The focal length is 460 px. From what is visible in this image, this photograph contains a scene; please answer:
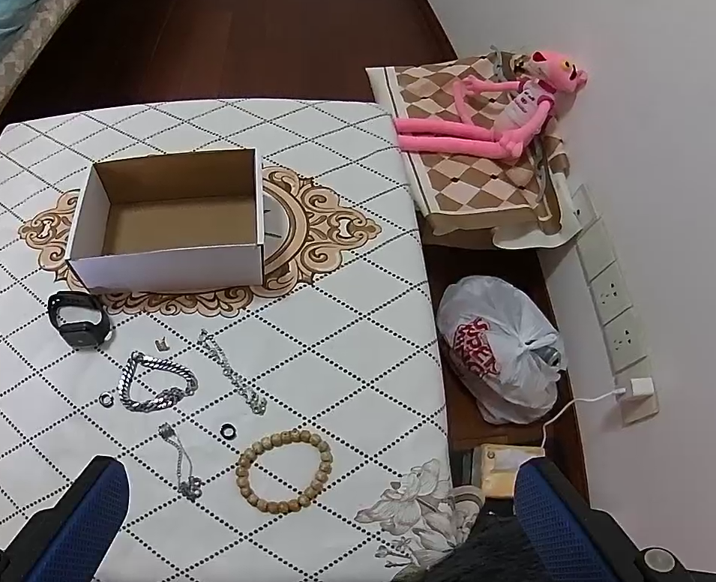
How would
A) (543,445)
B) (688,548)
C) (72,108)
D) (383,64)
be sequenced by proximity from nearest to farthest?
(688,548), (543,445), (72,108), (383,64)

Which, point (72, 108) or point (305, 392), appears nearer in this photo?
point (305, 392)

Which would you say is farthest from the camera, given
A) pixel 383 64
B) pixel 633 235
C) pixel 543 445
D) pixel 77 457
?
pixel 383 64

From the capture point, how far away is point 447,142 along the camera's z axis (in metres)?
0.896

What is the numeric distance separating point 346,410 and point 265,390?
74 millimetres

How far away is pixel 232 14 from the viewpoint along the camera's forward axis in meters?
1.486

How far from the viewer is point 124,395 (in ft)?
1.213

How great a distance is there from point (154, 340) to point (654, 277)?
27.98 inches

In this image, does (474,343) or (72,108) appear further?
(72,108)

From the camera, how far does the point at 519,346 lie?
2.529 feet

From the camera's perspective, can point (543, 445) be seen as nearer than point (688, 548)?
No

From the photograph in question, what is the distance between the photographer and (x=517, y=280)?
98.5cm

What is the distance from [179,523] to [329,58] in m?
1.442

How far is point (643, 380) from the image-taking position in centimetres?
61.3

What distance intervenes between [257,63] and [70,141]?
0.989 meters

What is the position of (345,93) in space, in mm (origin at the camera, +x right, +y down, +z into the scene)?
(-30, -602, 1319)

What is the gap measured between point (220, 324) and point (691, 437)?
662 mm

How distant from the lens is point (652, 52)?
1.859 ft

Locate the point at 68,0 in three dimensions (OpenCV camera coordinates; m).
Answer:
(-0.660, -0.715, 0.777)

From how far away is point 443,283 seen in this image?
0.973m

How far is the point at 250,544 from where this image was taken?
33.2 cm

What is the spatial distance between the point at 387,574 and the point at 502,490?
0.470 meters

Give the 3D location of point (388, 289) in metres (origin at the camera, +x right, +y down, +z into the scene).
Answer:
(0.031, -0.001, 0.467)
